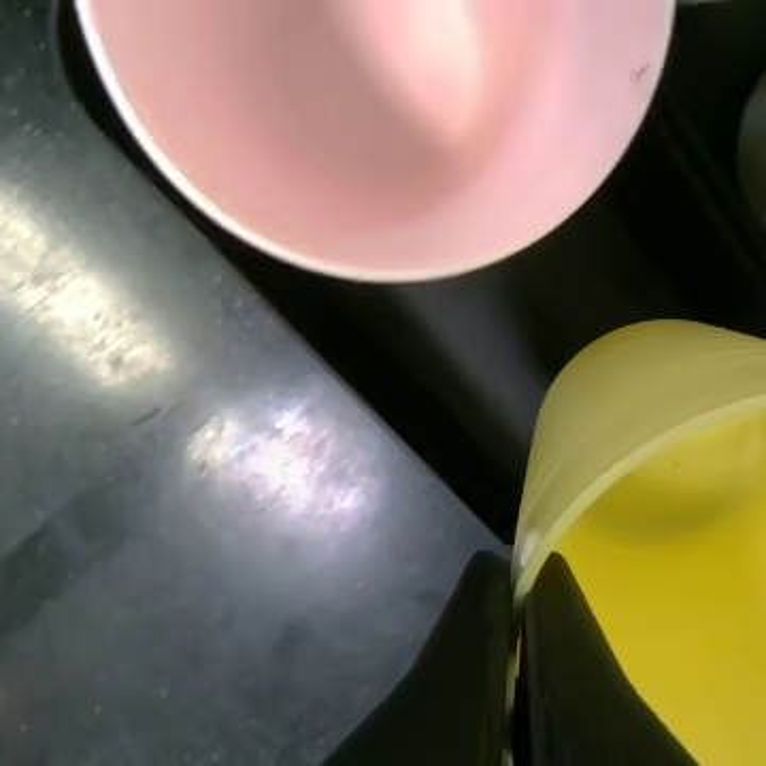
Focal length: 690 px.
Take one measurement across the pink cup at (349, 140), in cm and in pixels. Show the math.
True span ≈ 6.6 cm
Endpoints: (139, 140), (628, 140)
Span in the image = 628 - 139 = 489 px
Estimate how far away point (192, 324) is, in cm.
17.9
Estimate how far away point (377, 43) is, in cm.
15.8
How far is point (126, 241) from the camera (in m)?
0.170
